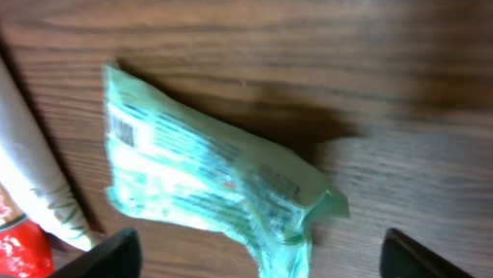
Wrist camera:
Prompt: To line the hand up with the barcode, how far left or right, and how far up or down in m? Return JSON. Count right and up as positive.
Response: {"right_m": -0.061, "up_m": 0.012}

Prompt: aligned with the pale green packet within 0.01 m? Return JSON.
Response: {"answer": false}

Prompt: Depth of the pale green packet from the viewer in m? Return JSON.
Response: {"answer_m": 0.132}

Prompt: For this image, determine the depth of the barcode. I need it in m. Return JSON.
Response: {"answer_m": 0.141}

